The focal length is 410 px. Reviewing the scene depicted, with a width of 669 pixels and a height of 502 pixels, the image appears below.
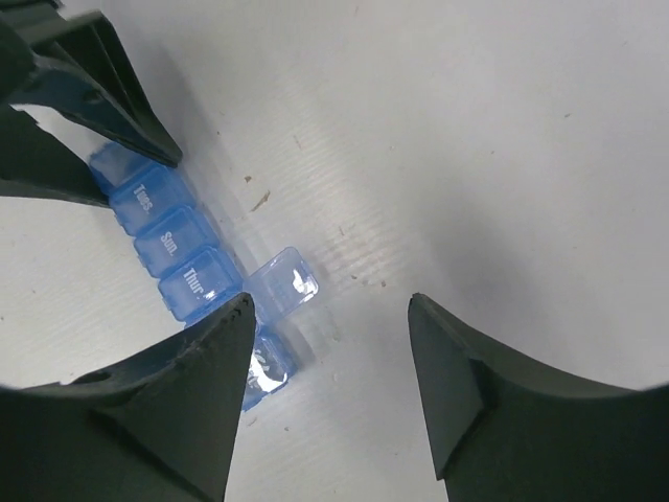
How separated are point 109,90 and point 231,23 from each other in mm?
94

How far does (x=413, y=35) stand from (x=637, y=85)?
0.120 m

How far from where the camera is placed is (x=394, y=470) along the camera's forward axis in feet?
0.715

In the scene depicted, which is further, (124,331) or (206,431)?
(124,331)

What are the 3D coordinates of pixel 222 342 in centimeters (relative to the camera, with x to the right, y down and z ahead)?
(-2.8, 2.2, 10.2)

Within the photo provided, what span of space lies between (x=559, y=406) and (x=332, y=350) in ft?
0.602

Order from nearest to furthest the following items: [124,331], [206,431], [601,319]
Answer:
[206,431] → [601,319] → [124,331]

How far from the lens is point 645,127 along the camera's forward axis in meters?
0.206

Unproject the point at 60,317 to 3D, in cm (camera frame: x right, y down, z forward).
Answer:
(-17.7, 4.1, 25.9)

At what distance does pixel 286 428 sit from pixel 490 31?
249 mm

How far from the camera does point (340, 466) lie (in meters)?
0.223

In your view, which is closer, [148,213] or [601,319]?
[601,319]

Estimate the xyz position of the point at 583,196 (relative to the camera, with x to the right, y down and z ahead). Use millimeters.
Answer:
(129, -30, 210)

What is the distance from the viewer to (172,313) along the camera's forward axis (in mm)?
223

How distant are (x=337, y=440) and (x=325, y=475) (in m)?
0.020

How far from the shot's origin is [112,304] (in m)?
0.253

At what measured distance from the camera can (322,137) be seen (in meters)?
0.236

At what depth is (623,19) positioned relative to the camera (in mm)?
211

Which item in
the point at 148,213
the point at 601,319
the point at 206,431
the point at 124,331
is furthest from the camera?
the point at 124,331

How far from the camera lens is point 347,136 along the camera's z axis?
233 mm

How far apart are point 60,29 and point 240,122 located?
0.104 m

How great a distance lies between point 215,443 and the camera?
96 mm

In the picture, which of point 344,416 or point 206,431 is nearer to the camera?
point 206,431
